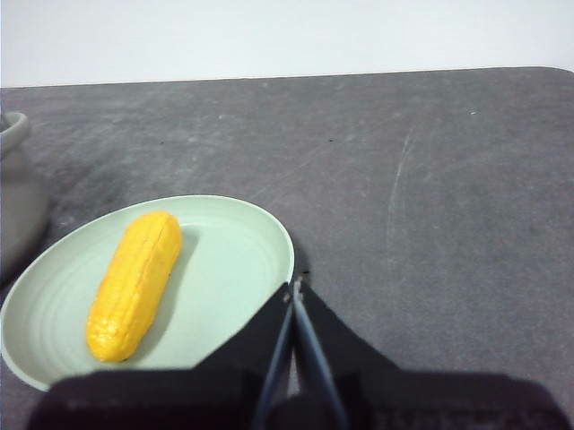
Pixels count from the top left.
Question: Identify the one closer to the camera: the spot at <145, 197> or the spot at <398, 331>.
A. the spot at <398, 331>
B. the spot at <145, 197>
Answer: A. the spot at <398, 331>

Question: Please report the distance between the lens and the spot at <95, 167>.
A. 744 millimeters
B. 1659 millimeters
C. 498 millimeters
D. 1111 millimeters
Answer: C. 498 millimeters

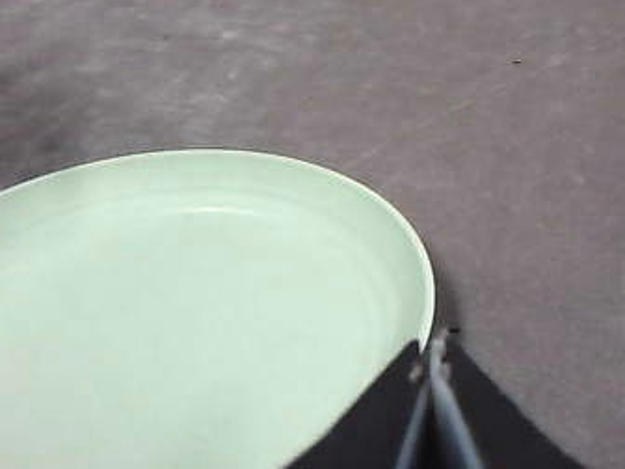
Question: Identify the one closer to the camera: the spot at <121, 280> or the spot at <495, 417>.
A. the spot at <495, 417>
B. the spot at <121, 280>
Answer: A. the spot at <495, 417>

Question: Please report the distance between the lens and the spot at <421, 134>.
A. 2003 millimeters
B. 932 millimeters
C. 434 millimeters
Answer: C. 434 millimeters

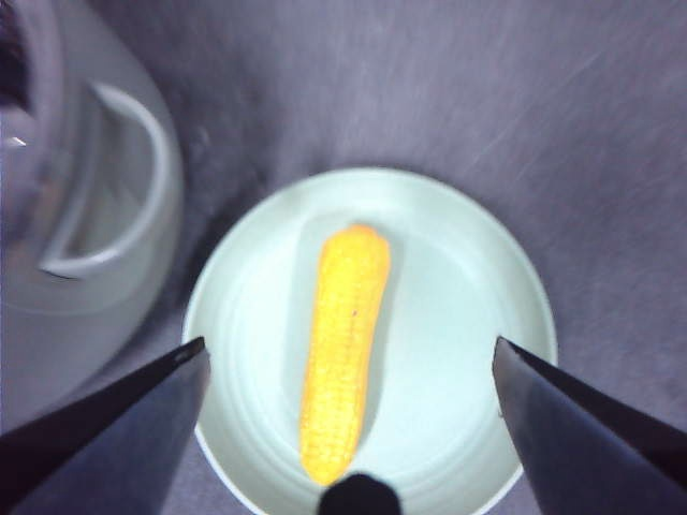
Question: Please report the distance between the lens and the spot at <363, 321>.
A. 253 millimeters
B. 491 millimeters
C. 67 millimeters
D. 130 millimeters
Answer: A. 253 millimeters

